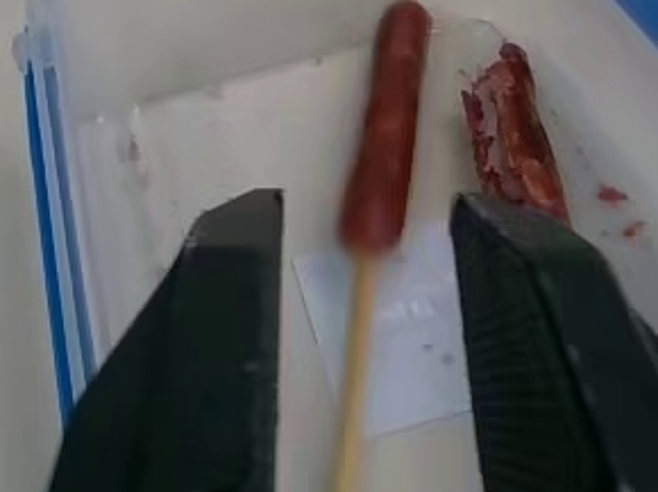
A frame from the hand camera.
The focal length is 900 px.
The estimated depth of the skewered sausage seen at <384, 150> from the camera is 8.5 in.
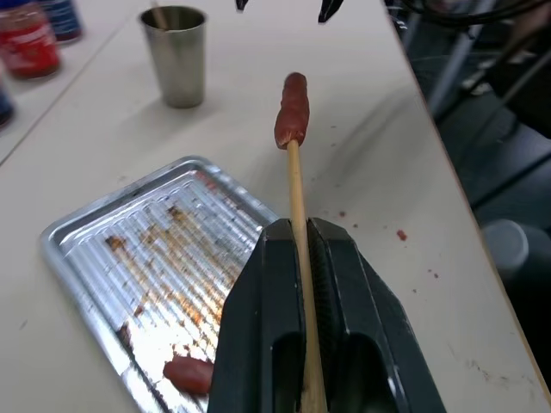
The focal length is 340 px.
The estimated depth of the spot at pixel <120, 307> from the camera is 8.0 in.
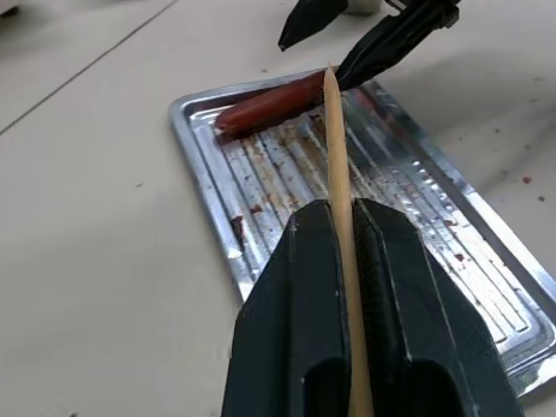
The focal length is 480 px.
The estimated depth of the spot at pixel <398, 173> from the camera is 10.3 in.
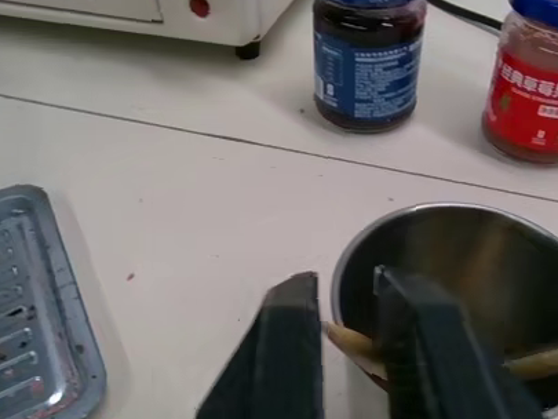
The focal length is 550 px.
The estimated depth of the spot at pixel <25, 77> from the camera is 15.1 in.
